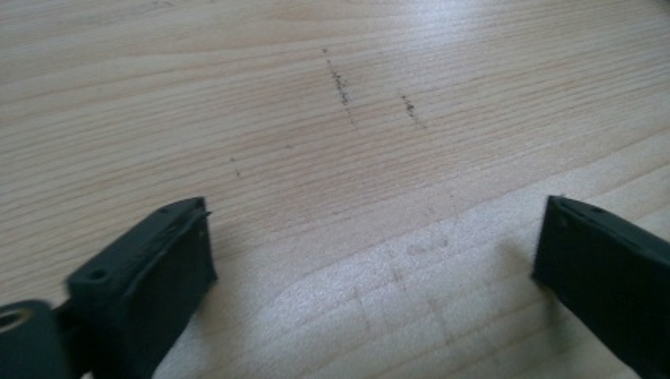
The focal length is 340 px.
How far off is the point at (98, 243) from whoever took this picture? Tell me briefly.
I'd say 4.2 inches.
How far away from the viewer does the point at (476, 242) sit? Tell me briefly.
Roughly 4.1 inches from the viewpoint.
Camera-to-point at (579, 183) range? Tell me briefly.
The camera is 4.4 inches from the point at (579, 183).
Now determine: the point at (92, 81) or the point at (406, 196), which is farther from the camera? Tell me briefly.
The point at (92, 81), it's more distant.
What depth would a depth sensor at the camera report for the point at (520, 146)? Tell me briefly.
4.7 inches or so.
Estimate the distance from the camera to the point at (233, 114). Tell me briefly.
I'd estimate 5.1 inches.
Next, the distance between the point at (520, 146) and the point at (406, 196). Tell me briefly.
About 1.8 inches.
